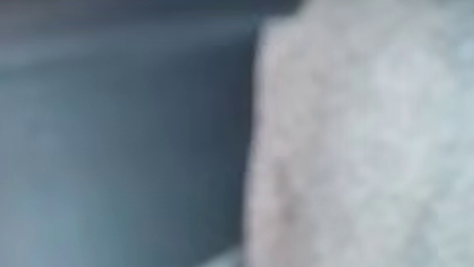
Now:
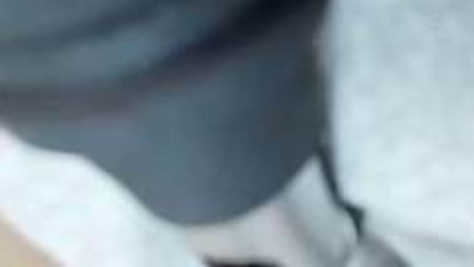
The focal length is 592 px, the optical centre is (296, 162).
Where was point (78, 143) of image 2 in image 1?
moved
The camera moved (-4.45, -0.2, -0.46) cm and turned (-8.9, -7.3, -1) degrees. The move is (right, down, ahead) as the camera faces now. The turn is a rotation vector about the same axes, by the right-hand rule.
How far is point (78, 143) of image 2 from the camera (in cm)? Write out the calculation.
Same point in image 1: it moved, so can't triangulate
Depth by eye ~ 8.4 cm
